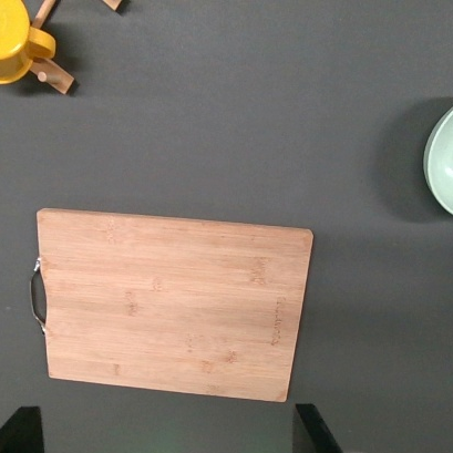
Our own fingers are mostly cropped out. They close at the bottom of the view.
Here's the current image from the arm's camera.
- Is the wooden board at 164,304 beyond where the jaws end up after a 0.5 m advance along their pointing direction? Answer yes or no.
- no
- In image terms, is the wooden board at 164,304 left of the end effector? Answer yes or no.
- yes
